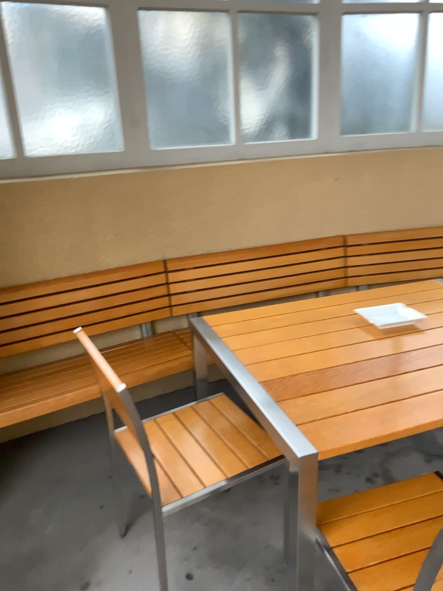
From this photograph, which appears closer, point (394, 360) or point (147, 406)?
point (394, 360)

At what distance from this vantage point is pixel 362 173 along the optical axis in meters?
2.84

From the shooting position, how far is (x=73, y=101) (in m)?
2.34

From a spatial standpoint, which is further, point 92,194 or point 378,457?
point 92,194

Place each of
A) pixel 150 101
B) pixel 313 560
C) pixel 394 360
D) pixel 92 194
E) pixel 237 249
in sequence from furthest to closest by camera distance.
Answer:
pixel 237 249, pixel 150 101, pixel 92 194, pixel 394 360, pixel 313 560

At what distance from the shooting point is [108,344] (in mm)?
2439

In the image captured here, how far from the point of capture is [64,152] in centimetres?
237

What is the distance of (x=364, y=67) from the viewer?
9.30 feet

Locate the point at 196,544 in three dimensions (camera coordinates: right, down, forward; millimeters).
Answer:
(-88, 925, 1763)

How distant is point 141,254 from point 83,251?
301mm

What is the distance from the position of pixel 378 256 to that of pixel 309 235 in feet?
1.44

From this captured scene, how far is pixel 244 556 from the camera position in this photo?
5.61 ft

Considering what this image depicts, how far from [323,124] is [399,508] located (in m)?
2.17

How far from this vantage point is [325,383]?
1.39 m

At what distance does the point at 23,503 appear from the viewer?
2008mm

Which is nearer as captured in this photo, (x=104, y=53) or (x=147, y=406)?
(x=104, y=53)

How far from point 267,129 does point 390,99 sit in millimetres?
771

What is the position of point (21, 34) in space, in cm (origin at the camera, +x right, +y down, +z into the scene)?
(-88, -112, 215)

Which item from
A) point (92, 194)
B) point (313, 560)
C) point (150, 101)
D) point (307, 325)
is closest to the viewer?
point (313, 560)

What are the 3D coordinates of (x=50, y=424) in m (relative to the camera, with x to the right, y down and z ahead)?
(-0.81, 0.64, 2.31)

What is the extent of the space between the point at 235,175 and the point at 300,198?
0.42 m

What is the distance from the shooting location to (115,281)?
2432mm

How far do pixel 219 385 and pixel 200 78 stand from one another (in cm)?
162
